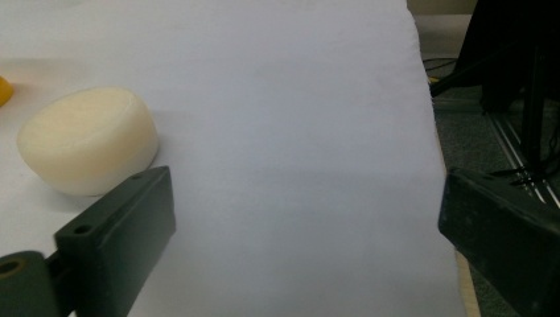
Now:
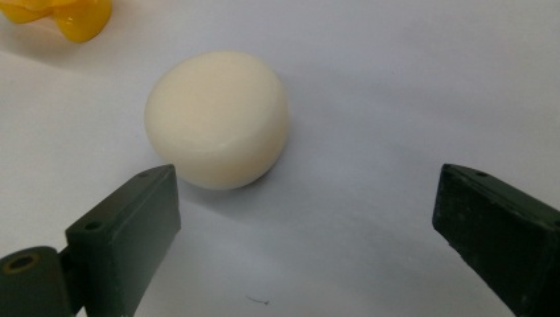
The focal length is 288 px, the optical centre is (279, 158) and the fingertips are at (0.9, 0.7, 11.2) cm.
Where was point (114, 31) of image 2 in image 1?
[12, 106]
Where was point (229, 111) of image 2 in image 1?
[94, 118]
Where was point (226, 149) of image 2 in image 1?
[89, 142]
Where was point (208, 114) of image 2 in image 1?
[75, 123]
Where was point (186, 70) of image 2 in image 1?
[62, 101]
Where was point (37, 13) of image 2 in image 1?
out of view
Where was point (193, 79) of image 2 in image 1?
[66, 106]
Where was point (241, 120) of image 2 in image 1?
[103, 122]
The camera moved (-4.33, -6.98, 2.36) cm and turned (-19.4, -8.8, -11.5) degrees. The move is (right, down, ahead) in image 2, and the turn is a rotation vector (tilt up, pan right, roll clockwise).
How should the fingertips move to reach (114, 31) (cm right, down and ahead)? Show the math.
Match in image 1: (12, 106)
Lens distortion: small
With the camera's turn undone = (12, 106) rotated by (19.4, 8.8, 11.5) degrees = (77, -44)
Disparity in y = -44 - 31 = -75 px
Pixels from centre = -44 - 158 = -202 px
Depth = (focal length · move down - pixels from centre · move ahead) / disparity = (288 · (-6.98) - (-202) · 2.36) / (-75) = (-2010.24 - (-476.72)) / (-75) = -1533.52 / (-75) = 20.4 cm
Right of the camera ≈ -11.8 cm
Down from the camera ≈ -9.1 cm
From the fingertips = (right, down, depth) - fingertips = (-11.8, -9.1, 20.4) - (0.9, 0.7, 11.2) = (-12.7, -9.8, 9.2) cm
Between the fingers? no
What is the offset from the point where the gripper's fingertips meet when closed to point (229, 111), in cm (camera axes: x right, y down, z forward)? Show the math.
Match in image 1: (94, 118)
Lens distortion: small
With the camera's turn undone = (94, 118) rotated by (19.4, 8.8, 11.5) degrees = (154, -17)
Disparity in y = -17 - 111 = -128 px
Pixels from centre = -17 - 158 = -175 px
Depth = (focal length · move down - pixels from centre · move ahead) / disparity = (288 · (-6.98) - (-175) · 2.36) / (-128) = (-2010.24 - (-413)) / (-128) = -1597.24 / (-128) = 12.5 cm
Right of the camera = (x - centre x) · depth / focal length = (229 - 279) · 12.5 / 288 = -2.2 cm
Down from the camera = (y - centre y) · depth / focal length = (111 - 158) · 12.5 / 288 = -2.0 cm
From the fingertips = (right, down, depth) - fingertips = (-2.2, -2.0, 12.5) - (0.9, 0.7, 11.2) = (-3.1, -2.7, 1.3) cm
Between the fingers? no
